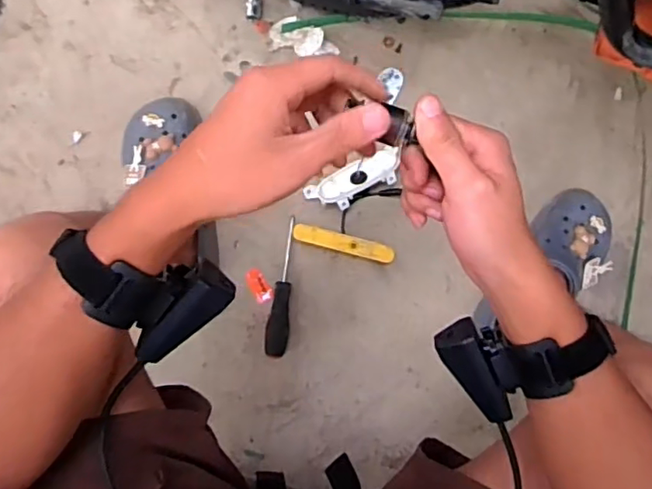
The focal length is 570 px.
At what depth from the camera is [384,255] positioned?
2.740ft

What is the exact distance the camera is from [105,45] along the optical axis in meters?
0.841

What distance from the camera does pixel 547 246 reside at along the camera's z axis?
79.6 centimetres

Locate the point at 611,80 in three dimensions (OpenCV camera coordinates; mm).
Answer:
(445, -256, 878)

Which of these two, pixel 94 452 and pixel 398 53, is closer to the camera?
pixel 94 452

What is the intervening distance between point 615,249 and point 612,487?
61.4cm

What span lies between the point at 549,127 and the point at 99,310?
767 mm

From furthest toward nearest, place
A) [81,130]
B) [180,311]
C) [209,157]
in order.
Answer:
[81,130], [180,311], [209,157]

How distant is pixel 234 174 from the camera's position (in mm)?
309

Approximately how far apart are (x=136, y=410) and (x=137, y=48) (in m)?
0.596

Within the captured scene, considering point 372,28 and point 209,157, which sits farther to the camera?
point 372,28

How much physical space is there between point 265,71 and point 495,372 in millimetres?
238

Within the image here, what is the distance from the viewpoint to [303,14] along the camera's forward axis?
2.819 ft

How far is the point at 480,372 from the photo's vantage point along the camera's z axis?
37.8 centimetres

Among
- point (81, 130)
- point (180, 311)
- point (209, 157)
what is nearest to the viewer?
point (209, 157)

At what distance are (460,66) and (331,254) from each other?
0.346m

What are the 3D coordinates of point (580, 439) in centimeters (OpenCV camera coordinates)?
(15.6, 11.9, 34.5)

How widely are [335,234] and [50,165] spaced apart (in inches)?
16.38

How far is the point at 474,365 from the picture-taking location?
0.378 metres

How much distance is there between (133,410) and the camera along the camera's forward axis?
0.421 m

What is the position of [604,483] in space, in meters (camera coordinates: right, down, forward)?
(0.168, 0.144, 0.340)

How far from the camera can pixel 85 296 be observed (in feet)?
1.036
